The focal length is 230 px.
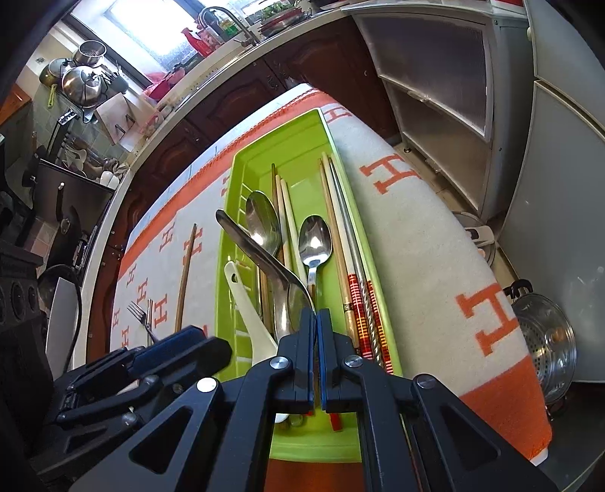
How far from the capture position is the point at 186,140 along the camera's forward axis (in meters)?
0.753

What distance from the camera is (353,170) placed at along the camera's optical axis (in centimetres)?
21.6

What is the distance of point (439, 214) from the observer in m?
0.158

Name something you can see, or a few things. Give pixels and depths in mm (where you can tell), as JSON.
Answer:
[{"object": "green tray", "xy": [280, 125]}, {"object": "steel steamer pot", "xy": [545, 341]}, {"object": "curved metal spoon", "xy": [265, 261], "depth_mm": 153}, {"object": "white ceramic spoon", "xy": [246, 314], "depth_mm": 159}]

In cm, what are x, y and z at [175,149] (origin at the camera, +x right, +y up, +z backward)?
(-57.6, 45.8, -76.1)

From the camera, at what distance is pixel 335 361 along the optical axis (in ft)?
0.264

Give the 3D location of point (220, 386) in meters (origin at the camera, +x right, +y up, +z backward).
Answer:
(-0.032, -0.043, -0.066)

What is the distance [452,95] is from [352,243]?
575 millimetres

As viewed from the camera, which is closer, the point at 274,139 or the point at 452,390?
the point at 452,390

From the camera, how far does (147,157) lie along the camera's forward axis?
0.732 m

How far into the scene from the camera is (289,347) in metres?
0.092

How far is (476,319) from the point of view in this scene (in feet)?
0.380

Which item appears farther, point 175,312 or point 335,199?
point 175,312

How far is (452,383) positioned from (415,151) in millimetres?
1120

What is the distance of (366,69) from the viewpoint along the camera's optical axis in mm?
695

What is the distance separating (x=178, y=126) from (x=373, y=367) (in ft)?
3.291

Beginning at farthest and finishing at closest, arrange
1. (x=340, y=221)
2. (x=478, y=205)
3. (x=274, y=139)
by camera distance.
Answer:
(x=478, y=205), (x=274, y=139), (x=340, y=221)

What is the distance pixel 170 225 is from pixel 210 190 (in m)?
0.119
